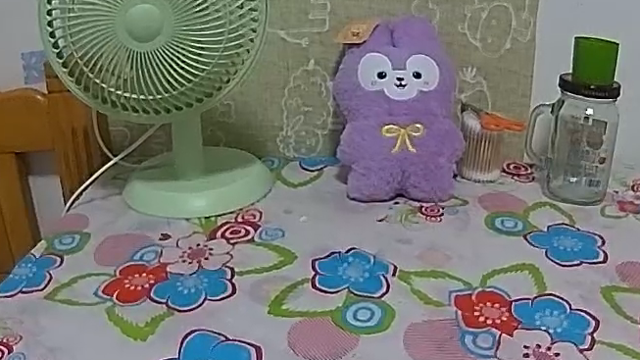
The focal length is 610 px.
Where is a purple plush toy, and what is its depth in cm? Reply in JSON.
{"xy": [401, 144], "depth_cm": 63.3}
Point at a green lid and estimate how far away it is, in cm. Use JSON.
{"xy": [591, 51], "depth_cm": 60.3}
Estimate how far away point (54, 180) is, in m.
0.76
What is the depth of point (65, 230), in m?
0.57
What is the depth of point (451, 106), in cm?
66.9
